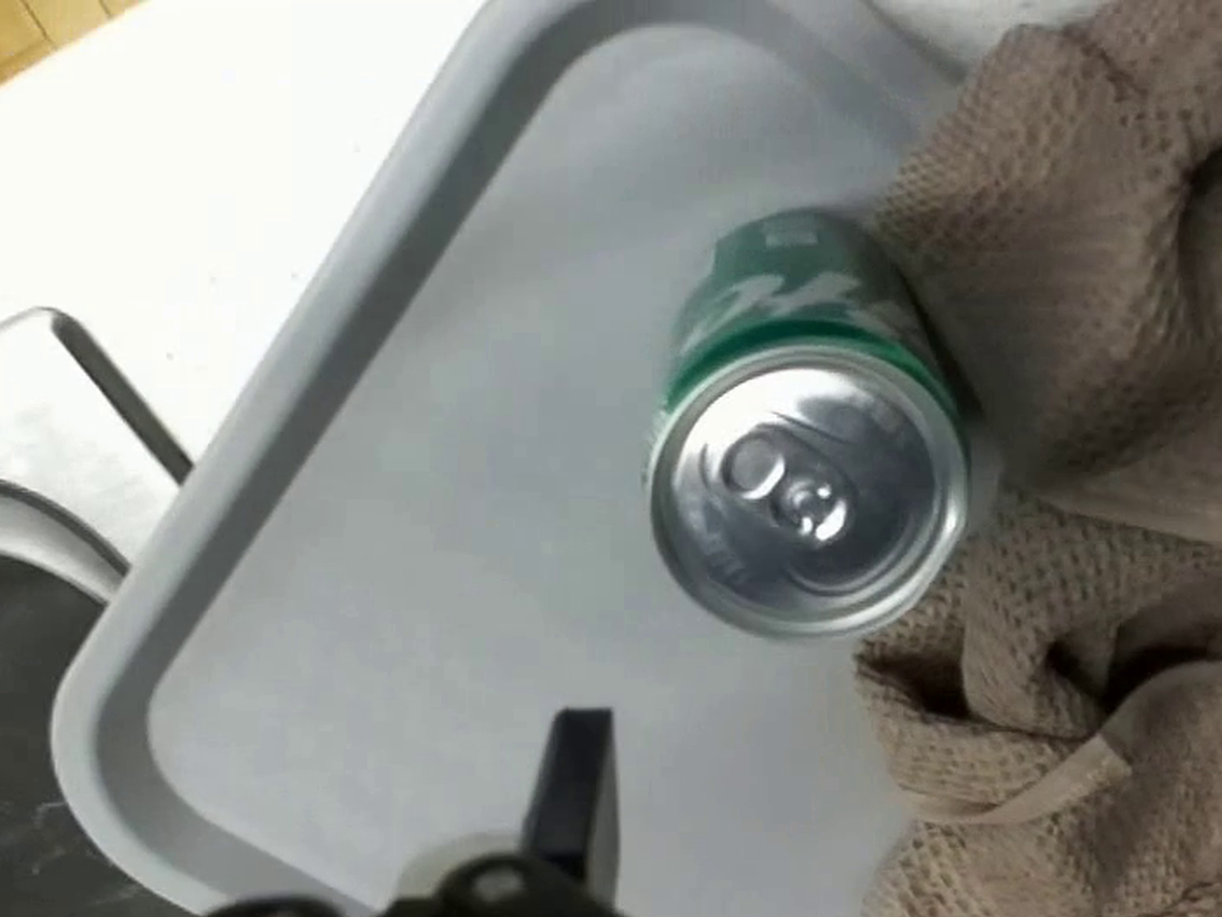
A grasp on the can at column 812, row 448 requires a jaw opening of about 49 millimeters.
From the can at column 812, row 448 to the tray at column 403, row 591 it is 166 millimeters.
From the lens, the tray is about 338 millimeters away.
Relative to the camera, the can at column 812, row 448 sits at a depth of 208 millimeters.
